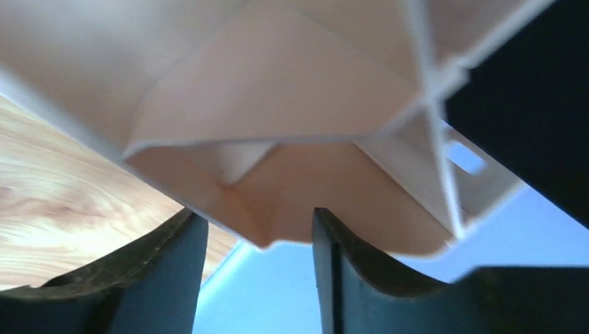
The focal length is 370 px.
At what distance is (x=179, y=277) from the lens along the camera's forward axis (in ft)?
0.354

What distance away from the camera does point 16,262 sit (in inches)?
5.82

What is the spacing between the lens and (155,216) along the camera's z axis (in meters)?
0.174

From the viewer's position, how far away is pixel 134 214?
0.167 m

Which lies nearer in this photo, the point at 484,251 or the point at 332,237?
the point at 332,237

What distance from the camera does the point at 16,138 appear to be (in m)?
0.119

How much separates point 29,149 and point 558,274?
14.6 centimetres

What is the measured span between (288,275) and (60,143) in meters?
0.202

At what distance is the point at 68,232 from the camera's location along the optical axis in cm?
15.3

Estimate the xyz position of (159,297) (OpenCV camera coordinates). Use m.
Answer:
(-0.033, 0.032, 0.089)

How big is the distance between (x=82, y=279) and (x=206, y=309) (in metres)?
0.263

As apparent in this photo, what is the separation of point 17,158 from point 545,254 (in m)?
0.251

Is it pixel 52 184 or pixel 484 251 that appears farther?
pixel 484 251

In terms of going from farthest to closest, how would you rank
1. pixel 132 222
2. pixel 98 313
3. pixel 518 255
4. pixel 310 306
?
1. pixel 310 306
2. pixel 518 255
3. pixel 132 222
4. pixel 98 313

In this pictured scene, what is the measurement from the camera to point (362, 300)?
0.061 metres

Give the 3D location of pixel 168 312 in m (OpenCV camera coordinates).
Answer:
(-0.033, 0.039, 0.097)

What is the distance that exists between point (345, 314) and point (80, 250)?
0.452 ft

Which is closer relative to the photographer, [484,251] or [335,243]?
[335,243]

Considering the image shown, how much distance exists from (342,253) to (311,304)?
7.76 inches

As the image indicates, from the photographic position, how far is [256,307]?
0.974 feet

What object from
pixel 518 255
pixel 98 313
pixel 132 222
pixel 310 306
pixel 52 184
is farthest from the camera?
pixel 310 306

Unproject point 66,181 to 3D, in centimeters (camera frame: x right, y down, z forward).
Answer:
(-8.8, 0.6, 13.8)

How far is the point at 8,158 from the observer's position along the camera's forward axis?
121 mm
